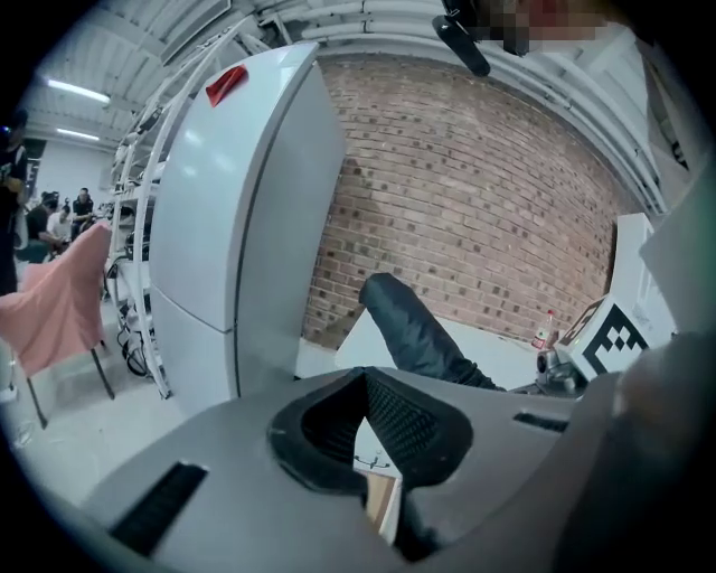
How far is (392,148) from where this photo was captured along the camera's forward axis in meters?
0.754

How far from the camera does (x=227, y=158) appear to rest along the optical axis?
10.82 inches

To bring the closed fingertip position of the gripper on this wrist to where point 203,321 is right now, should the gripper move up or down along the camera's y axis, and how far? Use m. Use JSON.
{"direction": "down", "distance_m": 0.044}

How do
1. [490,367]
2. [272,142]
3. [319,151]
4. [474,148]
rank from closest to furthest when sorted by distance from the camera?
[272,142], [490,367], [319,151], [474,148]

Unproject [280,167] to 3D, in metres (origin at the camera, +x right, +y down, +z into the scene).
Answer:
(-0.212, -0.315, 0.373)

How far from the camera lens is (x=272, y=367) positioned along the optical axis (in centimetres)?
67.0

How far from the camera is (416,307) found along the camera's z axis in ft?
0.589

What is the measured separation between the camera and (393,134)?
0.739m

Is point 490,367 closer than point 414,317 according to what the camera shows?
No

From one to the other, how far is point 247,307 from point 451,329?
0.824m

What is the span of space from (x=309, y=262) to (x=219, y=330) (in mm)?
494

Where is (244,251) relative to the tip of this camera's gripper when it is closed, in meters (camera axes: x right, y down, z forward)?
(-0.290, -0.137, 0.254)

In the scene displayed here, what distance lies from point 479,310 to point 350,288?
2.346 feet

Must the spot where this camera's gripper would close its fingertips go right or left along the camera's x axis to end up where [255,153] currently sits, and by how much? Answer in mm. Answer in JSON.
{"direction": "left", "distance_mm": 231}

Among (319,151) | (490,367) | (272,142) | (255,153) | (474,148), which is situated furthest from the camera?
(474,148)

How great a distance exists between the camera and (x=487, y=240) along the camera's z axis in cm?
74.5

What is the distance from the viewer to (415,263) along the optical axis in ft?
2.715

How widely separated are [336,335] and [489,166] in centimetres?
130.1

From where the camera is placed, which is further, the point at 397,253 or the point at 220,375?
the point at 397,253

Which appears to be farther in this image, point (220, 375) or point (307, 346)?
point (307, 346)

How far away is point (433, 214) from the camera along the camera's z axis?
776 millimetres

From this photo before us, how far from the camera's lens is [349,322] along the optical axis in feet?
3.059

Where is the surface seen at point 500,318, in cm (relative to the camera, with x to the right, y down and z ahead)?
(79.5, 18.8, 78.5)

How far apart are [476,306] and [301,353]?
105.0cm

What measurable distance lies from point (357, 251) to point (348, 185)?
14.28 inches

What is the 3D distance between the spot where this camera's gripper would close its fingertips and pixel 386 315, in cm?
8.3

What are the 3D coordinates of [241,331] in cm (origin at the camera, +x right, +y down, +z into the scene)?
(-34.6, 13.6, 42.5)
